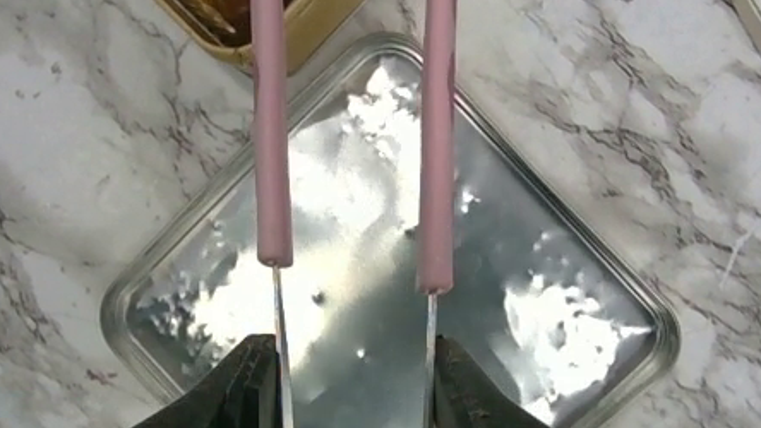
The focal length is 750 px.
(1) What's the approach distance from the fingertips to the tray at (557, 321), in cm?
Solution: 10.0 cm more.
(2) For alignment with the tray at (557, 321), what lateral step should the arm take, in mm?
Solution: 79 mm right to line up with the tray at (557, 321).
